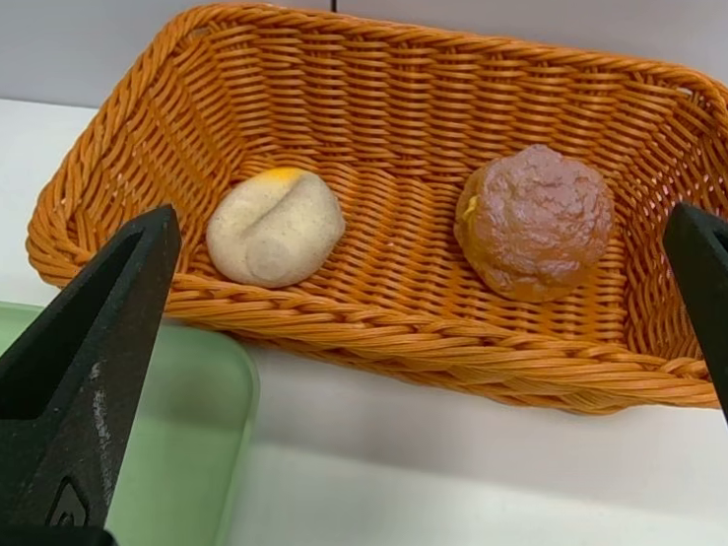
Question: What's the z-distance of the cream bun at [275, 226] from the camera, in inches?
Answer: 12 inches.

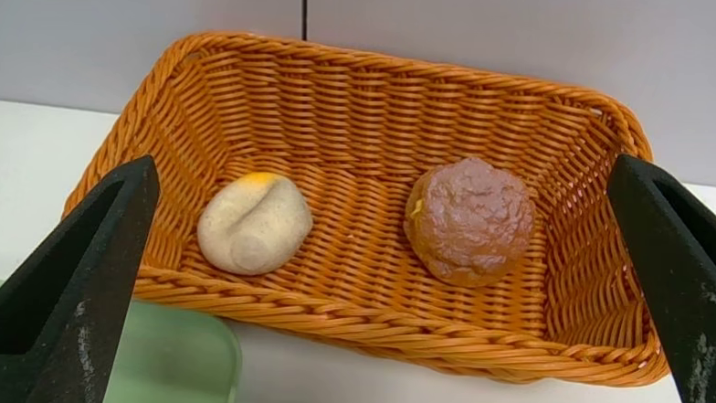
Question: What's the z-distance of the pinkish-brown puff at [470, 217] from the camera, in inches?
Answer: 13 inches.

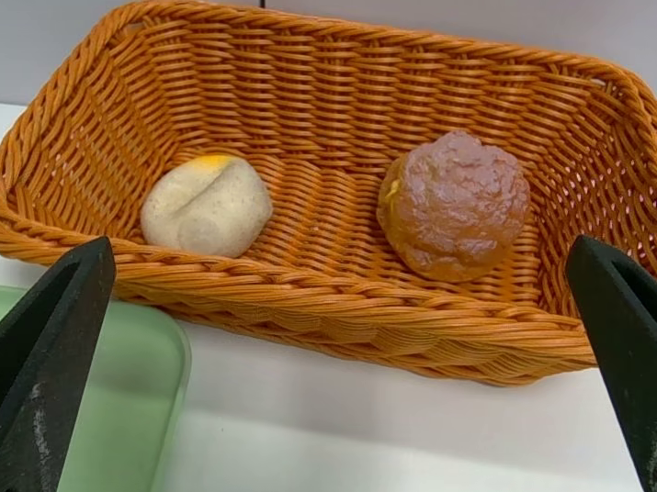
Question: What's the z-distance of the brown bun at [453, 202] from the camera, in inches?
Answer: 11 inches.

